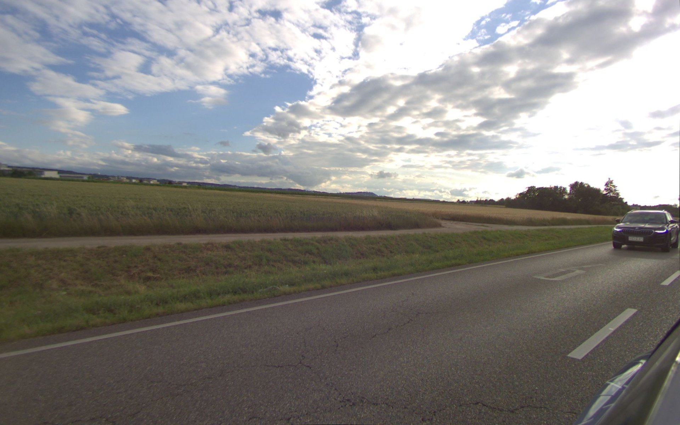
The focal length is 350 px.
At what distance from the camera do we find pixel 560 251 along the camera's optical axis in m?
13.2

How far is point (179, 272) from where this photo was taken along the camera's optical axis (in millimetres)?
8287

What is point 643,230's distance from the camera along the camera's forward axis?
1428 centimetres

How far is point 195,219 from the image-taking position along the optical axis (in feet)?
44.0

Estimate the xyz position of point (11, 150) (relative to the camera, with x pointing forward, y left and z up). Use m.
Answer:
(5.32, 4.90, 0.84)

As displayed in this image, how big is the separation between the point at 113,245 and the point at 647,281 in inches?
509

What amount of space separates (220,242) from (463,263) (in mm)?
7077

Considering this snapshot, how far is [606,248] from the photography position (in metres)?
14.4

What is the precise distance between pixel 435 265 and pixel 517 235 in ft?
47.0

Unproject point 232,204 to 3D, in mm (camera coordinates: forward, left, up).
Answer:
(19840, 5787, 231)

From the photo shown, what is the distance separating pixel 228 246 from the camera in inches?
401

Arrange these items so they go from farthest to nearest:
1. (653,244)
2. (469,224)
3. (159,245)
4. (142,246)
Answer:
(469,224) > (653,244) > (159,245) > (142,246)

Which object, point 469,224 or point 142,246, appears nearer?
point 142,246

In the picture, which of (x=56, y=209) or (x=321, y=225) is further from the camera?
(x=321, y=225)

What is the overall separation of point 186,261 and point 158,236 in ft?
13.0

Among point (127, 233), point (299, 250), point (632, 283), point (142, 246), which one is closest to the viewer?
point (632, 283)

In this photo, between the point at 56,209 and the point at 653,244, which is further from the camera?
the point at 653,244

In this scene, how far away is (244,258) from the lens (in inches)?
383

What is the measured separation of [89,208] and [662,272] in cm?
1778

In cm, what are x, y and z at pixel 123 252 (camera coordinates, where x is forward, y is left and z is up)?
(847, 512, -103)

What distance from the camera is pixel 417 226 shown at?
21.7 m

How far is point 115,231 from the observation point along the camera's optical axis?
38.3ft

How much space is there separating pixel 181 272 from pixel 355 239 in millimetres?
6684
